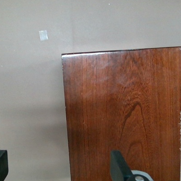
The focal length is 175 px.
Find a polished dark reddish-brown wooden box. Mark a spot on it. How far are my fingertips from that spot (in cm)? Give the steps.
Where the fingertips would meet: at (59, 156), depth ≈ 16.4 cm
Polished dark reddish-brown wooden box: at (123, 116), depth ≈ 37.9 cm
Forward = object depth - fingertip depth = 37.9 - 16.4 = 21.5 cm
Right of the fingertips ≈ 12.5 cm
Down from the fingertips ≈ -0.6 cm
Total distance = √(forward² + right² + down²) = √(21.5² + 12.5² + (-0.6)²) = 24.9 cm
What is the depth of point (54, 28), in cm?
55.3
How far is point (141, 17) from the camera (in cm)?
55.6
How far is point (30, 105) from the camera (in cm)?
58.3
